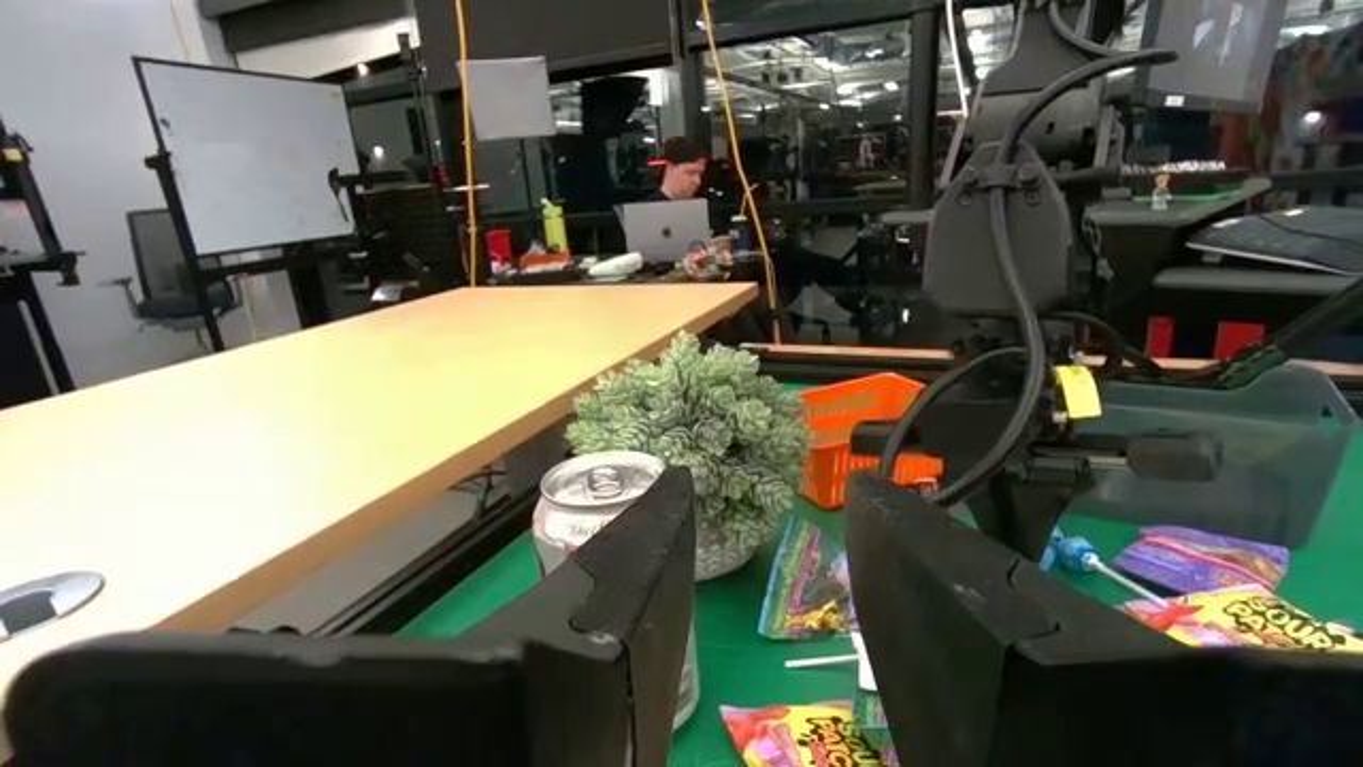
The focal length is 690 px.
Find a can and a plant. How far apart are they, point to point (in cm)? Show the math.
Can: pixel (593, 482), depth ≈ 29.7 cm
Plant: pixel (688, 408), depth ≈ 39.2 cm
Gap across the image ≈ 5.1 cm
Depth gap = 39.2 - 29.7 = 9.5 cm
Straight-line distance = √(gap across the image² + depth gap²) = √(5.1² + 9.5²) = 10.8 cm
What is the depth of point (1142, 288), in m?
0.959
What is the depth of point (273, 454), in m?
0.658
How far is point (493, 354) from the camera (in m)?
0.957
